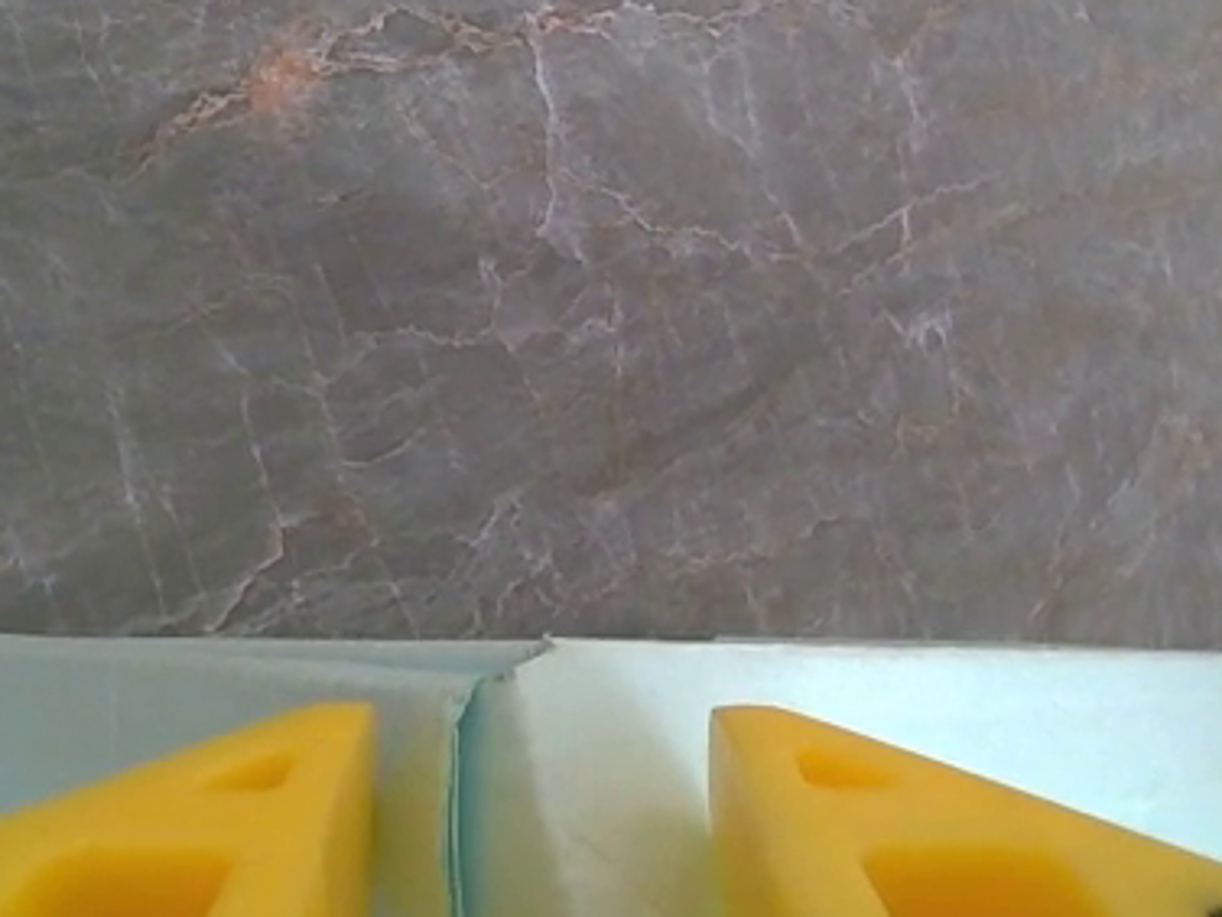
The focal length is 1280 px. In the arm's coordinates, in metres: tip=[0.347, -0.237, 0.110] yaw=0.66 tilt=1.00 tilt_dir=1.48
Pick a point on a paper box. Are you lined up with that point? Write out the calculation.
Paper box: at (589, 915)
Spot straight below the gripper: (540, 769)
Offset right in the picture ≈ -0.003 m
Offset up in the picture ≈ -0.009 m
Picture right, in the arm's axes = (cos(yaw), sin(yaw)) = (cos(0.66), sin(0.66)) = (0.790, 0.613)
Picture up, in the arm's axes = (-sin(yaw), cos(yaw)) = (-0.613, 0.790)
Move = offset right × picture right + offset up × picture up = -0.003 × (0.790, 0.613) + (-0.009) × (-0.613, 0.790) = (0.003, -0.009) m
Target = tip + move = (0.347, -0.237) + (0.003, -0.009) = (0.350, -0.246) m
Length of the move = √(0.003² + (-0.009)²) = 0.009 m
Lined up (within 0.02 m)? 0.009 < 0.02, so yes
